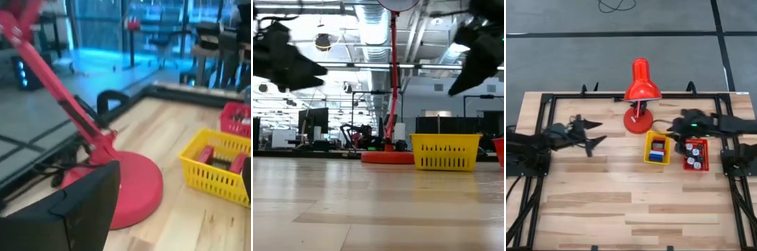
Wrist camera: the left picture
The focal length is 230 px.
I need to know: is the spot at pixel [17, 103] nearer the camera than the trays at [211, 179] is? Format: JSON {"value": false}
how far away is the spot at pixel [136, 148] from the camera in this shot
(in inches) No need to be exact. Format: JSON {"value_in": 18}
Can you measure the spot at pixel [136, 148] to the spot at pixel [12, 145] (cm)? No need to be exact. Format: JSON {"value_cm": 211}
